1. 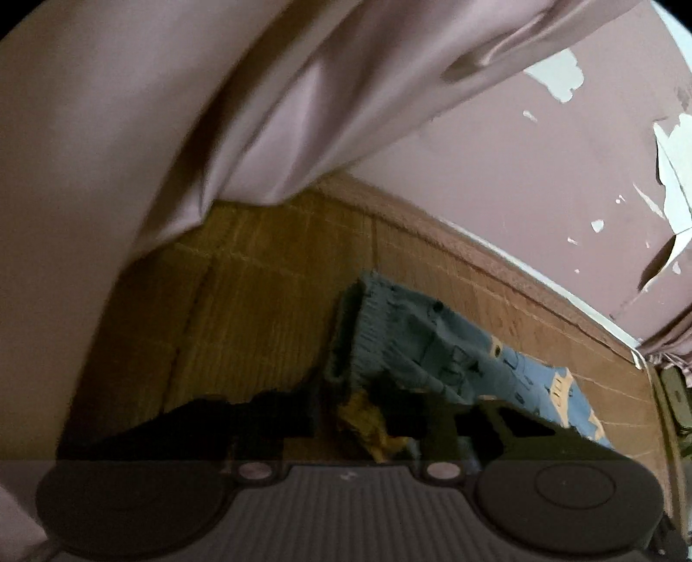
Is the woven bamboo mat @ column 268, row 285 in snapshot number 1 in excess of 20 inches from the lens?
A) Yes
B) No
B)
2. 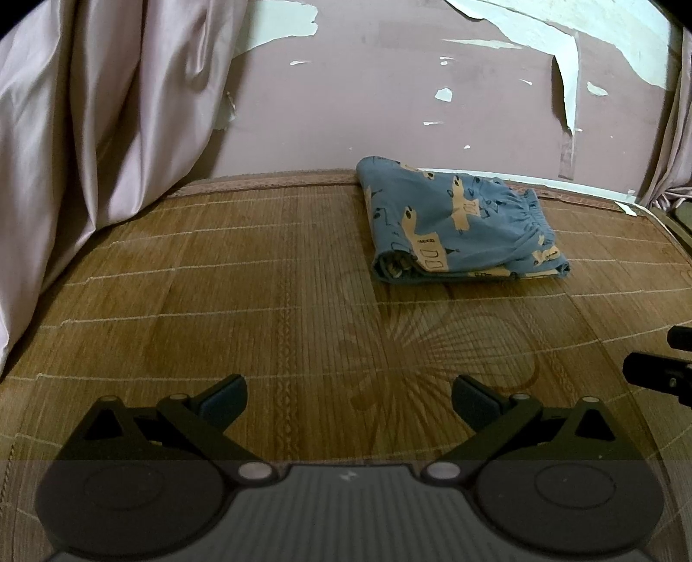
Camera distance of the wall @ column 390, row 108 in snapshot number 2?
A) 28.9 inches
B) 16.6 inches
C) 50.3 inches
B)
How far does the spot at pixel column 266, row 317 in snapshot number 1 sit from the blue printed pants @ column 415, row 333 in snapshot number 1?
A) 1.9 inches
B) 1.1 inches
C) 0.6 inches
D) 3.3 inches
D)
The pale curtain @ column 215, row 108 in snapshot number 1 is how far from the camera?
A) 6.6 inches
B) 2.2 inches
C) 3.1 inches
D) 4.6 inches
D)
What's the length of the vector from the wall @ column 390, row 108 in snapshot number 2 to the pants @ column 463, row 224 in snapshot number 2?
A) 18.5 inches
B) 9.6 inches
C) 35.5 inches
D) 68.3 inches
B)
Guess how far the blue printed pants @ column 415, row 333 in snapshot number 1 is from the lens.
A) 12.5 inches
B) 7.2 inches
B)
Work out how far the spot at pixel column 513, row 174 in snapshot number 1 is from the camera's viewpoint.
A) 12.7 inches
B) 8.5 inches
A)
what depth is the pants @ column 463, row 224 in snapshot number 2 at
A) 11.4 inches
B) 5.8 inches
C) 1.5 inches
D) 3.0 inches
A)
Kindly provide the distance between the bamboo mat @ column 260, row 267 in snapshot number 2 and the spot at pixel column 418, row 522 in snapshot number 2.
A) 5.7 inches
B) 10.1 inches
B)
